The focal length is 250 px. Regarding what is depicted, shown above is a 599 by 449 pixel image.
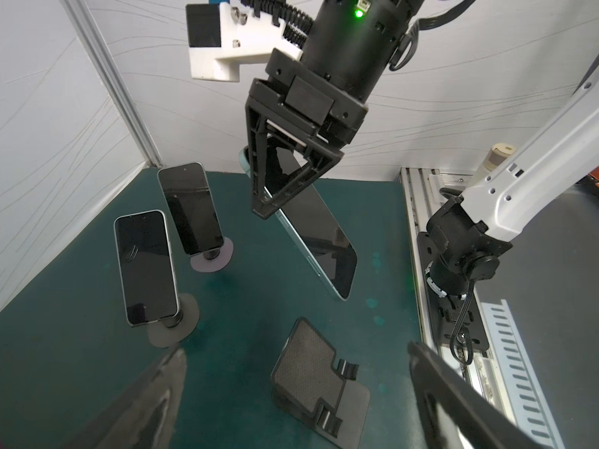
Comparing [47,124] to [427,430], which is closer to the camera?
[427,430]

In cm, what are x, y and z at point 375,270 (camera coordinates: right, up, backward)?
(13.5, -7.6, -45.4)

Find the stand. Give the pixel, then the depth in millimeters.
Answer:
(306,369), 265 millimeters

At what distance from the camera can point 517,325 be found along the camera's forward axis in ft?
1.230

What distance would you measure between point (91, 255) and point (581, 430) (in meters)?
0.808

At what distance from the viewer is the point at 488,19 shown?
42.1 centimetres

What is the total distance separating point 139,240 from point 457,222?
43.5 cm

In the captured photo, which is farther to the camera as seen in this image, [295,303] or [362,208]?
[362,208]

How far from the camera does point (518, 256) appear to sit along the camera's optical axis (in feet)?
1.479

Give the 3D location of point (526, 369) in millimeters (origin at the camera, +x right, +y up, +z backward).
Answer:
(300, -179, -339)

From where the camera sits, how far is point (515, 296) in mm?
404

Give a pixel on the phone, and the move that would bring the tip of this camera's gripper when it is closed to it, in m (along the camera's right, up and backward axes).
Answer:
(315, 233), offset (0.015, 0.041, -0.130)

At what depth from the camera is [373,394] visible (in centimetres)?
33.4

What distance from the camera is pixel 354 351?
369mm

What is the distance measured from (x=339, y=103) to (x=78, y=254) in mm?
637

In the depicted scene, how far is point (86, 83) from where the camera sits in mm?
574

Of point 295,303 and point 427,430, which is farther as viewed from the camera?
point 295,303

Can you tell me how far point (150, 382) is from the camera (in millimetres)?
74

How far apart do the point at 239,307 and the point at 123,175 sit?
1.745ft
